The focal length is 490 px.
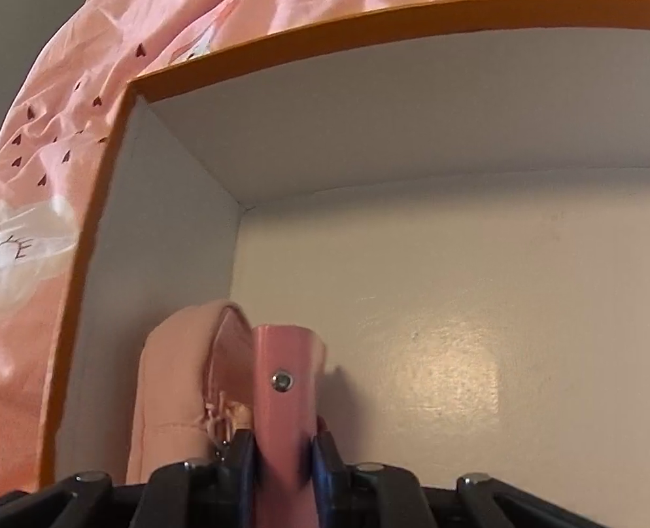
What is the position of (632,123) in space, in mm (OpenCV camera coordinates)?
(149, -72, 197)

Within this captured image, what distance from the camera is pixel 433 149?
0.24 metres

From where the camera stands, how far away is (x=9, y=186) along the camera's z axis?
1.329ft

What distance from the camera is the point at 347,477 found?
98 millimetres

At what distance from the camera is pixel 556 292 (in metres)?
0.22

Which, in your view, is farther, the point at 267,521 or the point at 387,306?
the point at 387,306

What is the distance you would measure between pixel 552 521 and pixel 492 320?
6.54 inches

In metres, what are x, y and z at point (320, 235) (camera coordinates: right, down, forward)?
(-0.003, -0.017, 0.281)

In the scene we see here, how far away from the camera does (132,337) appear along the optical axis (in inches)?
7.99

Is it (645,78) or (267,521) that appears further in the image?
(645,78)

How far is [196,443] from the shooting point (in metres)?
0.14

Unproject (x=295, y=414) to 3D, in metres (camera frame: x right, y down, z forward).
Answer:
(-0.008, 0.043, 0.135)

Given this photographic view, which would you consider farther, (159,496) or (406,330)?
(406,330)

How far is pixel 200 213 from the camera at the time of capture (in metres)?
0.26

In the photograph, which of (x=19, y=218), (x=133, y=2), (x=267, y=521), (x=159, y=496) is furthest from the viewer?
(x=133, y=2)

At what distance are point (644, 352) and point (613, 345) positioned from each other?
0.67 inches

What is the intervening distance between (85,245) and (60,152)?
298 mm

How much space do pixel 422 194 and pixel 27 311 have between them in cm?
25.9

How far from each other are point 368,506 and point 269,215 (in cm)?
22.6

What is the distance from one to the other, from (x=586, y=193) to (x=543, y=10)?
11.3 centimetres

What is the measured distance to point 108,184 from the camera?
0.20m

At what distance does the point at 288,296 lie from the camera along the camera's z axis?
274 millimetres

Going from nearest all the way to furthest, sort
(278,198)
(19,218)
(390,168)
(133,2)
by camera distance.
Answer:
1. (390,168)
2. (278,198)
3. (19,218)
4. (133,2)
